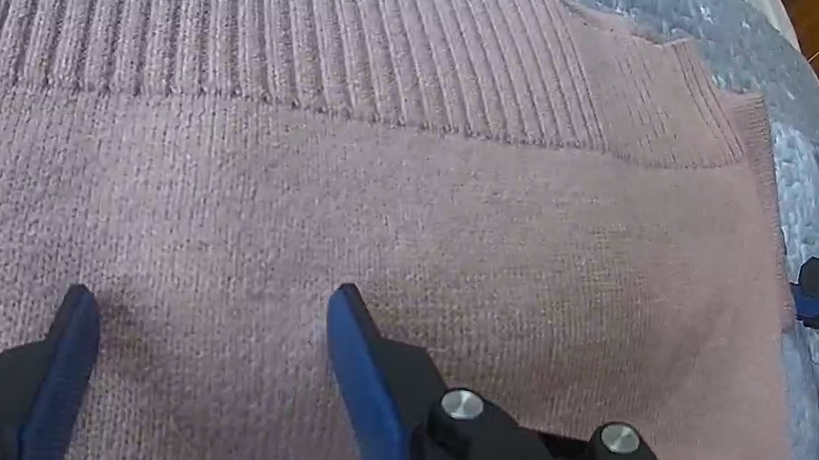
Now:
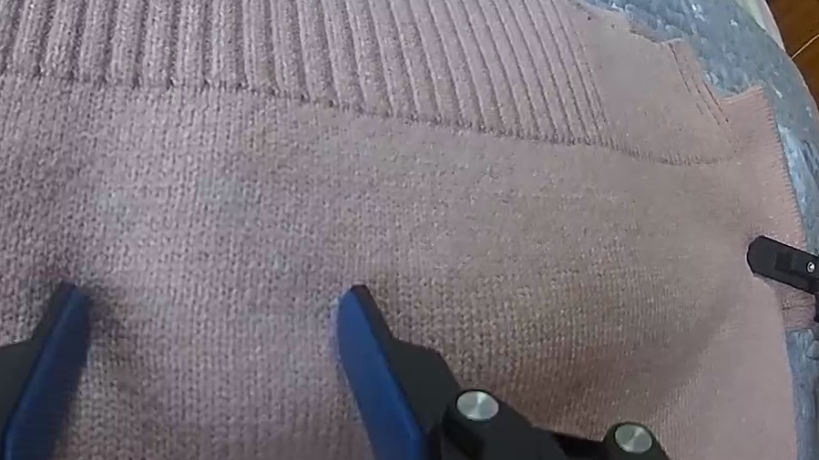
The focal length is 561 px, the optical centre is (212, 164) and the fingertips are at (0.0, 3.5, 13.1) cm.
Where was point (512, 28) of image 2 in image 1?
[504, 36]
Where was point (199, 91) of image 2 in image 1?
[196, 98]
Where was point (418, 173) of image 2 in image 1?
[404, 175]
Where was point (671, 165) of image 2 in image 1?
[665, 168]
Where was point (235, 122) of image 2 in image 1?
[230, 125]
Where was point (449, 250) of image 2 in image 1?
[433, 248]
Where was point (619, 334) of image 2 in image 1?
[603, 334]
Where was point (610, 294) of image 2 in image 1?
[593, 295]
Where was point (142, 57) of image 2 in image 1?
[143, 68]
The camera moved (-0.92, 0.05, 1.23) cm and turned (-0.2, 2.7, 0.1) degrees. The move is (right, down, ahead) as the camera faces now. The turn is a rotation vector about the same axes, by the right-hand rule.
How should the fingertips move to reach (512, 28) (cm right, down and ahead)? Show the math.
Match in image 1: (504, 36)
Lens distortion: large, but it has little effect on this depth
Without the rotation = (504, 36) rotated by (0.2, -2.7, -0.1) degrees = (471, 36)
Shift in x = 471 − 512 = -41 px
Pixels from centre = 471 − 212 = 259 px
Depth = (focal length × move right − pixels from centre × move ahead) ÷ shift = (561 × (-0.92) − 259 × 1.23) ÷ (-41) = (-516.12 − 318.57) ÷ (-41) = -834.69 ÷ (-41) = 20.4 cm
Right of the camera ≈ 12.4 cm
Down from the camera ≈ -5.6 cm
Offset = (right, down, depth) − fingertips = (12.4, -5.6, 20.4) − (0.0, 3.5, 13.1) = (12.4, -9.1, 7.3) cm
Between the fingers? no
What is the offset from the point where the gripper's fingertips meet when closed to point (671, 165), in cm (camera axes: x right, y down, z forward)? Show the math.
Match in image 1: (665, 168)
Lens distortion: too large to triangulate
Depth ≈ 20.1 cm
Right of the camera ≈ 21.9 cm
Down from the camera ≈ 0.1 cm
Offset = (right, down, depth) − fingertips = (21.9, 0.1, 20.1) − (0.0, 3.5, 13.1) = (21.9, -3.4, 7.0) cm
Between the fingers? no
